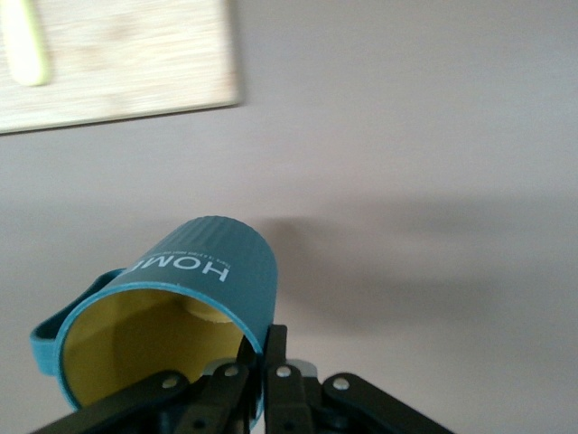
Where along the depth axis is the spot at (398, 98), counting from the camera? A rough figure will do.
0.27 m

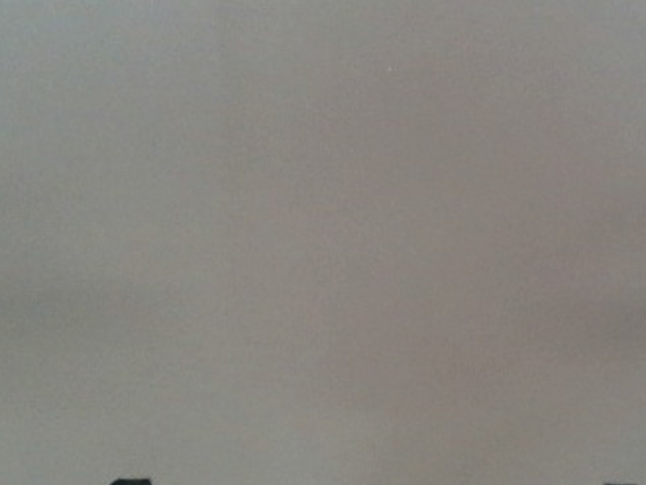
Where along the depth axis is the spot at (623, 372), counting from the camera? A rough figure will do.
0.63 m

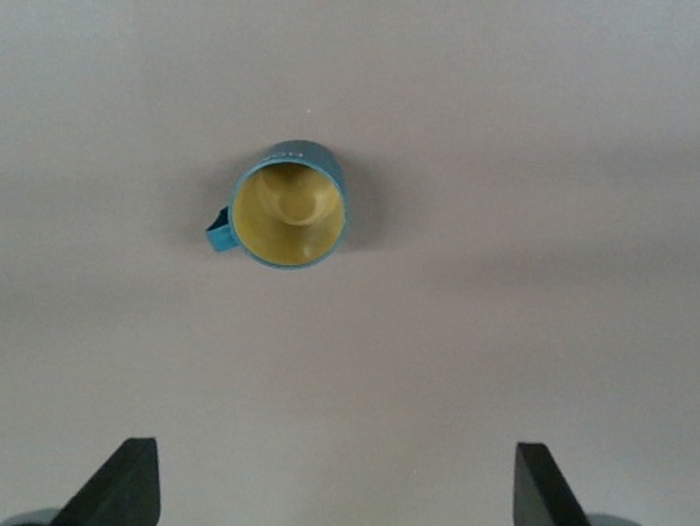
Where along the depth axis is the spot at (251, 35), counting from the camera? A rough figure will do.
0.47 m

